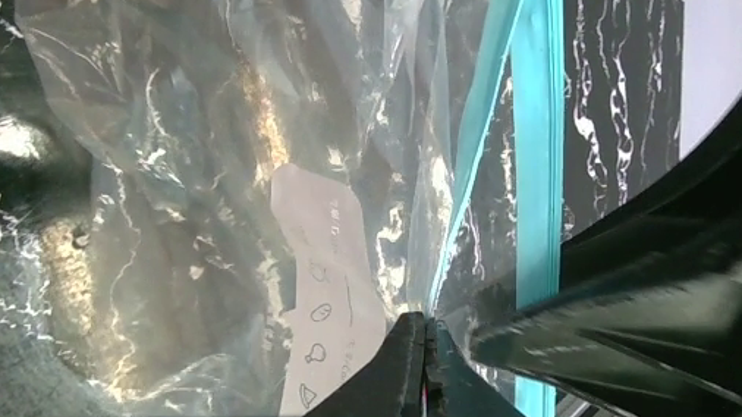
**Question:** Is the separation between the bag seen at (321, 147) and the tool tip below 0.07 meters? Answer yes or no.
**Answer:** no

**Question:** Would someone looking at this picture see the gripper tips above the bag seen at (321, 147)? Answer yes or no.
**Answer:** no

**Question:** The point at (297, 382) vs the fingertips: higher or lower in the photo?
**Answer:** lower

